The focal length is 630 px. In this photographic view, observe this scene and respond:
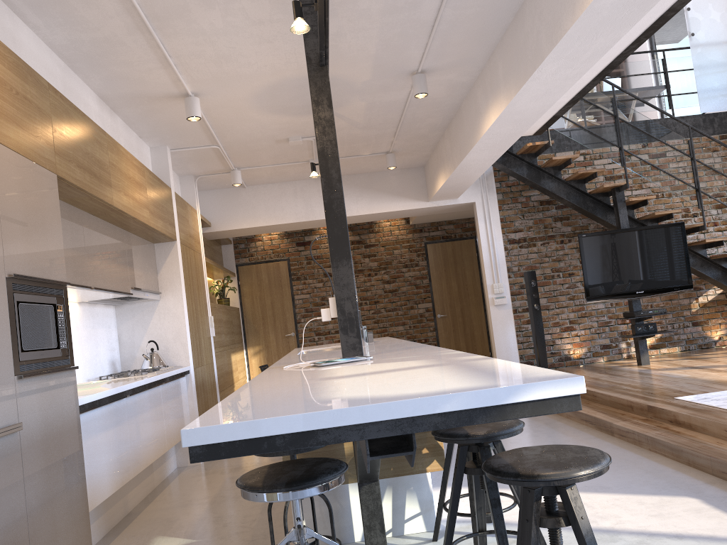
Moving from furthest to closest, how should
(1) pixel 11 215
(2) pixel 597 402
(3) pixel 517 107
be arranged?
(2) pixel 597 402 > (3) pixel 517 107 > (1) pixel 11 215

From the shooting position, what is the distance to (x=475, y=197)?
779 centimetres

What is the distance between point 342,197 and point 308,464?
1.38 metres

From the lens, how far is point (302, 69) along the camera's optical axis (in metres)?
4.40

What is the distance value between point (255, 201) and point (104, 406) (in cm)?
442

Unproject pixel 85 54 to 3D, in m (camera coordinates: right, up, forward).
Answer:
(-1.67, 1.37, 3.78)

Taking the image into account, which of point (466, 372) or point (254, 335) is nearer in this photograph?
point (466, 372)

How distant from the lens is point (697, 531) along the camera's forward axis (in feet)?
8.89

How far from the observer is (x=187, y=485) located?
15.6 feet

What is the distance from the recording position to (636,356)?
23.1 feet

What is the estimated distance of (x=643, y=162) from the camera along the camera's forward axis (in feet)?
22.8

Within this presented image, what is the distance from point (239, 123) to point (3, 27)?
2.36 m

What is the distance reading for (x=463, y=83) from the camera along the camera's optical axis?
16.6 ft

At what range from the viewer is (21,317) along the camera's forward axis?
2623 mm

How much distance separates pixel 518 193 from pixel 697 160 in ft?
6.49

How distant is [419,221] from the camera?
9248 millimetres

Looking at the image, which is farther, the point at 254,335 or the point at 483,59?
the point at 254,335

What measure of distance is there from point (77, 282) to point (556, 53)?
3.08 m

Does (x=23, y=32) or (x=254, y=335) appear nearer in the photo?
(x=23, y=32)

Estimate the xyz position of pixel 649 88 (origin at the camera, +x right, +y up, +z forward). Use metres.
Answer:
(3.70, 2.50, 8.12)

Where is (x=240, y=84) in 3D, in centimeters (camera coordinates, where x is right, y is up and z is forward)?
(-88, 142, 452)

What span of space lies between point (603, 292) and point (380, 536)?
4.79m

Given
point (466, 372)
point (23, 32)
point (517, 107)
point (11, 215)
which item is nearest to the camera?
point (466, 372)
